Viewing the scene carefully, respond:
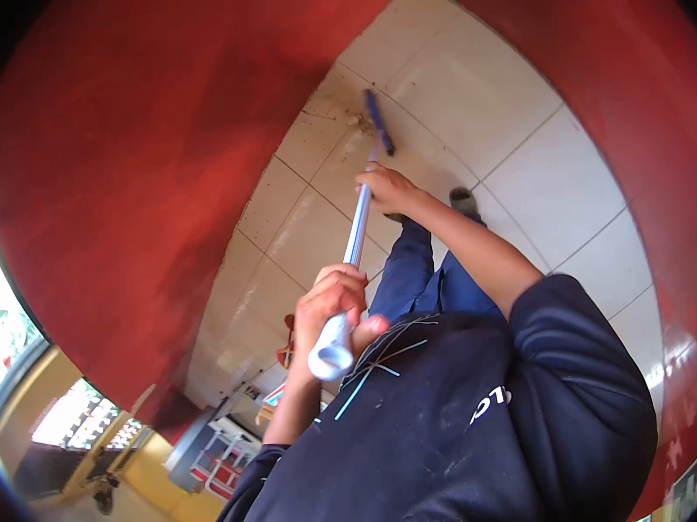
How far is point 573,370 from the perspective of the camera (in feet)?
0.44

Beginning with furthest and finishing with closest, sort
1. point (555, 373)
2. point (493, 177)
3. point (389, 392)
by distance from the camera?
1. point (493, 177)
2. point (389, 392)
3. point (555, 373)

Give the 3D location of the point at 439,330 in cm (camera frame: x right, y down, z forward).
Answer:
(11.2, 8.7, 31.2)

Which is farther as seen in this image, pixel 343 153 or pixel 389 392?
pixel 343 153

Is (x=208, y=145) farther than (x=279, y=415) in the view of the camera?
Yes

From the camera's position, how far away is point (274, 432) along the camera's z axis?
30.9cm

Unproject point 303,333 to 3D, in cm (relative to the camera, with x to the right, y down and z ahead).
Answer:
(-4.4, 7.0, 25.0)

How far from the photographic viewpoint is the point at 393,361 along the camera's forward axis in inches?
11.62

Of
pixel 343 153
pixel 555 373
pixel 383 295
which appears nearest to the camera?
pixel 555 373

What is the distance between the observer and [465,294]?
48.3cm

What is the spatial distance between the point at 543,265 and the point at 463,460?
1.28 m

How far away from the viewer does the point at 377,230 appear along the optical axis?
128.9 cm

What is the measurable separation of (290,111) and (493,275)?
1.22 m

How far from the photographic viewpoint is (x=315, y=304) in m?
0.24

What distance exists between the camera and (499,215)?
103.2cm

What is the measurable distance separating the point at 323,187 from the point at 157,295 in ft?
3.54

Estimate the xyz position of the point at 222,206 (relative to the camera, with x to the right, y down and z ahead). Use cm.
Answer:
(-68.9, -30.0, 132.6)

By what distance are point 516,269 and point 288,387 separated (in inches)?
13.58

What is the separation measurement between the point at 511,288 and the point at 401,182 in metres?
0.25

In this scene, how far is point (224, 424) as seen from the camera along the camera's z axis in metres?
2.24

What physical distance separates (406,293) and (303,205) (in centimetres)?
380.4

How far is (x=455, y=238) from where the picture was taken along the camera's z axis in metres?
0.39
